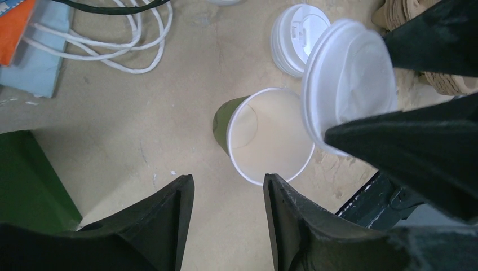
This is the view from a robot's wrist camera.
[request] If the arm slides the cup to the left in the image, does that move it toward or away from the lid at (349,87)?
[reply] away from
[request] If a second camera were placed far out along the first camera's view direction, facing back at it, which object would it see as more distant, the cup or the lid?
[reply] the lid
[request] Counting objects from the left edge of the photo, would the cup be counted before the lid?
[reply] yes
[request] If the image is covered over from the top downward, is the cup hidden before the lid?
[reply] no
[request] With y measured upward from the image's bottom edge, is the y of the lid greater than the y of the cup?
[reply] yes
[request] By the rule that equal-sized things look smaller with distance, which of two equal-sized objects at these positions would seem smallest, the cup or the lid?
[reply] the cup
